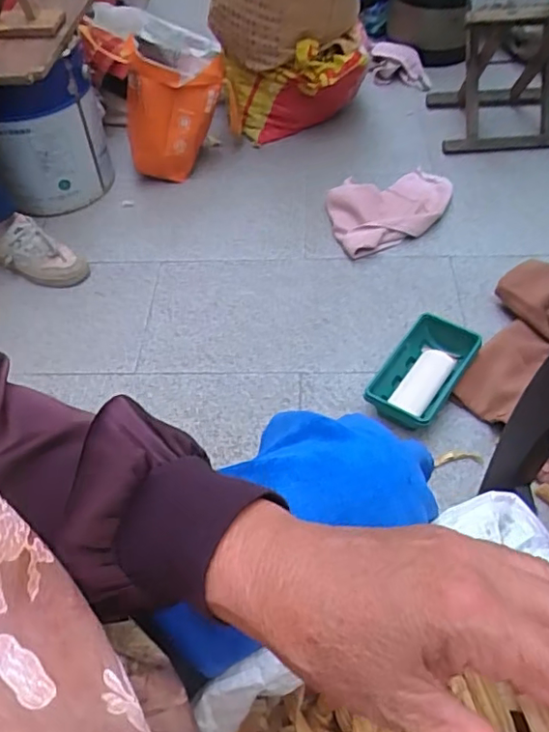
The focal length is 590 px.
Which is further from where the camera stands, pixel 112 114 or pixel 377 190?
pixel 112 114

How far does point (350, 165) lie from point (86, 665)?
137.1 cm

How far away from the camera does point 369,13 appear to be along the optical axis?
69.85 inches

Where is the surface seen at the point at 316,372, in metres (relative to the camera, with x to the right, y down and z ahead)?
(0.075, 0.011, 1.053)

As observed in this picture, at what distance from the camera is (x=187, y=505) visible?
0.819 feet

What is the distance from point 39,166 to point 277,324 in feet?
2.166

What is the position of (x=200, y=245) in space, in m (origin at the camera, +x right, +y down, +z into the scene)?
(-0.161, -0.262, 1.279)

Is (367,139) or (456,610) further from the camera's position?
(367,139)

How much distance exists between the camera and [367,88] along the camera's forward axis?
1.673m

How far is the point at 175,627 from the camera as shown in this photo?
0.362 metres

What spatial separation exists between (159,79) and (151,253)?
0.391 meters

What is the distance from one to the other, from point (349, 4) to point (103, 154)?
65.1 cm

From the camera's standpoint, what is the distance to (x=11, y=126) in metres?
1.198

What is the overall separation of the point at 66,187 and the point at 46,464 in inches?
48.81

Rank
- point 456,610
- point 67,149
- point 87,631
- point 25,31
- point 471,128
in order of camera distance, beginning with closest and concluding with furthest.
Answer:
point 456,610 < point 87,631 < point 25,31 < point 67,149 < point 471,128

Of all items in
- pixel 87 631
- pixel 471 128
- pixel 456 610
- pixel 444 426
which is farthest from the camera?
pixel 471 128

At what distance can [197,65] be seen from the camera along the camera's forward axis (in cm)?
140.3

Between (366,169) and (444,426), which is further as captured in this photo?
(366,169)

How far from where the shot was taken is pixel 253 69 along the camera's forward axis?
4.686 ft

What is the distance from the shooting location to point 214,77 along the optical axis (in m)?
1.301

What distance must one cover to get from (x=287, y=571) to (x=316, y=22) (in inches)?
53.88

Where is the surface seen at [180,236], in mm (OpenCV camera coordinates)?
(-209, -289, 1303)

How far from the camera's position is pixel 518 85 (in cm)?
152.5
